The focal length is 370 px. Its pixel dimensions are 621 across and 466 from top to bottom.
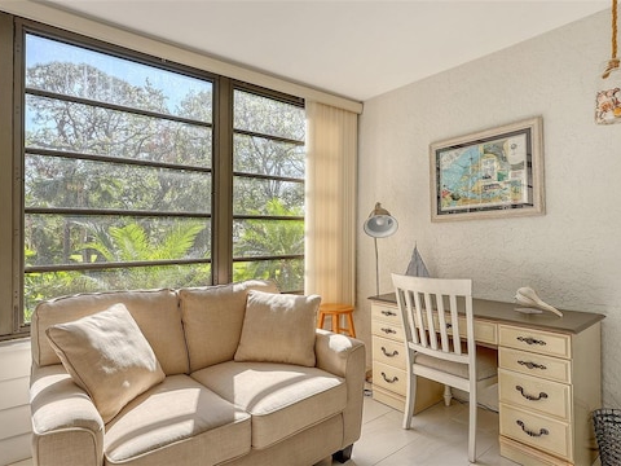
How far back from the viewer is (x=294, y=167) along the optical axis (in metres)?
3.34

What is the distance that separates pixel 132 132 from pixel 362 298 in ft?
7.99

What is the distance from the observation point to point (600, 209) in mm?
2322

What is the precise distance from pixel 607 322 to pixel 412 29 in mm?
2055

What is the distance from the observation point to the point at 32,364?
1705 mm

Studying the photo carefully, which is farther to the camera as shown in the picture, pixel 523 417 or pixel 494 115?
pixel 494 115

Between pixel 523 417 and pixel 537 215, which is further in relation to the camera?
pixel 537 215

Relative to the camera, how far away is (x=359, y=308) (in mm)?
3617

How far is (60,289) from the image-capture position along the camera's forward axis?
6.92 feet

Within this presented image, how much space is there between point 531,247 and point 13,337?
3.18 metres

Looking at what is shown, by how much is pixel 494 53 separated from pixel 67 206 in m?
3.02

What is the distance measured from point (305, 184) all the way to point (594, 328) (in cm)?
213

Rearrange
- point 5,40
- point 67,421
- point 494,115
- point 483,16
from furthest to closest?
point 494,115, point 483,16, point 5,40, point 67,421

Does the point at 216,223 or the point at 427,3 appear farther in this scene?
the point at 216,223

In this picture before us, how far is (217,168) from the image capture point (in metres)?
2.77

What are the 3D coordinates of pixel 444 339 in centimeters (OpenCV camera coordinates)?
(75, 61, 221)

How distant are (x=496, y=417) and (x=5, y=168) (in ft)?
11.2

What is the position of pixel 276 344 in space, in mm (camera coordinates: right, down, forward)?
(-209, 654, 2168)

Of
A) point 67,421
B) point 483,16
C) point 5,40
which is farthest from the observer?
point 483,16

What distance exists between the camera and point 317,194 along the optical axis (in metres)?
3.29

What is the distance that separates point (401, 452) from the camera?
2166mm

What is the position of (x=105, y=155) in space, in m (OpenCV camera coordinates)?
(-1.32, -0.50, 2.27)

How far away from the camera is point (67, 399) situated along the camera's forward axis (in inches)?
52.9
